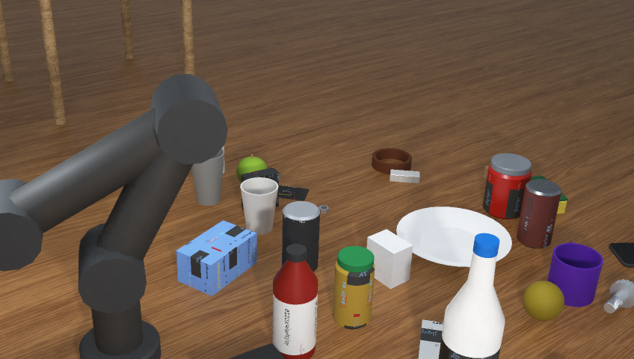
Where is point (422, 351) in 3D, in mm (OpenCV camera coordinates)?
(164, 267, 1169)

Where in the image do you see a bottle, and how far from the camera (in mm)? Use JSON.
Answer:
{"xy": [294, 306], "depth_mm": 1102}

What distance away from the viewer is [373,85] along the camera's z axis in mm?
2246

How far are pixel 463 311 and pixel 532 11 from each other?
2.41 metres

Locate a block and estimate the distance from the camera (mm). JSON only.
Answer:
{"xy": [390, 258], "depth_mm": 1306}

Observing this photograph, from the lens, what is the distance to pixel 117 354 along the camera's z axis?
1.10m

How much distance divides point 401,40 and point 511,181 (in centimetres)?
126.0

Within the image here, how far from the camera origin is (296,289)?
3.585 feet

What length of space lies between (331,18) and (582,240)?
5.400 ft

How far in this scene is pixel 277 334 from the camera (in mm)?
1141

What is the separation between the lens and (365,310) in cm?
120.9

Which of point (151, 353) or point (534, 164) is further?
point (534, 164)

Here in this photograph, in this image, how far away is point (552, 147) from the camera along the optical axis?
1.89m

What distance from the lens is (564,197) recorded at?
5.171ft

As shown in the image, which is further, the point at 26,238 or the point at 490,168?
the point at 490,168

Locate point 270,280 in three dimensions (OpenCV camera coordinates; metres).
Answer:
(-0.083, 0.179, 1.342)

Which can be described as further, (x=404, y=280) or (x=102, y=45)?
(x=102, y=45)

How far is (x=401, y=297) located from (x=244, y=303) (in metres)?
0.27

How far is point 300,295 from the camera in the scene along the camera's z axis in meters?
1.09
